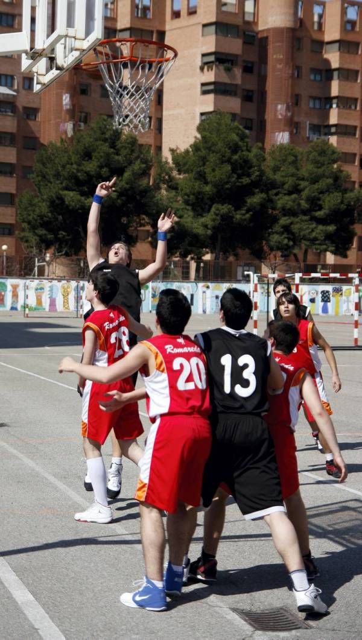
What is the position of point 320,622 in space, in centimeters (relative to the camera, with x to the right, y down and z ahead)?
(71, 154, 477)

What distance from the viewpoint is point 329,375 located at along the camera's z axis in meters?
18.6

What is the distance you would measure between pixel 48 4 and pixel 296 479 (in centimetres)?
454

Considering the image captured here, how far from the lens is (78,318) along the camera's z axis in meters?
41.6

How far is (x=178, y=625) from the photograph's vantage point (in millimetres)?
4676

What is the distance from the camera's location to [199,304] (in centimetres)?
5097

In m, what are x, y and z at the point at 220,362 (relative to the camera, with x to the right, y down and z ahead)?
(0.21, 0.23, 5.00)

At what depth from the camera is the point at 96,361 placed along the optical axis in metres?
6.77

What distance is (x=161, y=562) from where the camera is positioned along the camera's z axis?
4.87m

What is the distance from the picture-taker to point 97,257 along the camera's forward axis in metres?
7.57

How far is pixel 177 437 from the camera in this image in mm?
4801

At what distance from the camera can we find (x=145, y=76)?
3077cm

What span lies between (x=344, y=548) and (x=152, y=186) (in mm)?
62097

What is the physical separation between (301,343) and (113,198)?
54377mm

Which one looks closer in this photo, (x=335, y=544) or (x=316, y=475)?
(x=335, y=544)

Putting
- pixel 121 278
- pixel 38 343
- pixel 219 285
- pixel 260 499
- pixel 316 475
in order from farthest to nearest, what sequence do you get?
pixel 219 285
pixel 38 343
pixel 316 475
pixel 121 278
pixel 260 499

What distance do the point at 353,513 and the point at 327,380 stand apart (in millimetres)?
10647

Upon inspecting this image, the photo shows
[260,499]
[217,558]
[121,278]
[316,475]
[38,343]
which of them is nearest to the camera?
[260,499]

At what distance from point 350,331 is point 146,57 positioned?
44.3 ft

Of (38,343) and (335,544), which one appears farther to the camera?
(38,343)

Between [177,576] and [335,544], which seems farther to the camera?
[335,544]

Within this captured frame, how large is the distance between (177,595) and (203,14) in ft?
262

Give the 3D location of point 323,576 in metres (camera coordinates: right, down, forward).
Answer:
(0.84, 1.53, 5.56)
